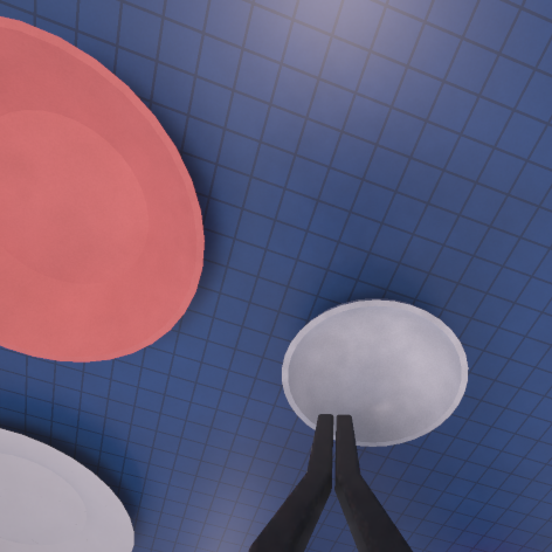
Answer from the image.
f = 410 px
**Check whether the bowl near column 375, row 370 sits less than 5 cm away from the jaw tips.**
No

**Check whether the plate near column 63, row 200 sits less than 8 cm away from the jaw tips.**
No

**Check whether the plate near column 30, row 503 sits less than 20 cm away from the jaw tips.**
No

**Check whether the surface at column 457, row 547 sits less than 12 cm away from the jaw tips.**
No

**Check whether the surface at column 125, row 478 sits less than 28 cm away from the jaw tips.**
Yes

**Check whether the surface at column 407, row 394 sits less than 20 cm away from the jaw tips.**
Yes

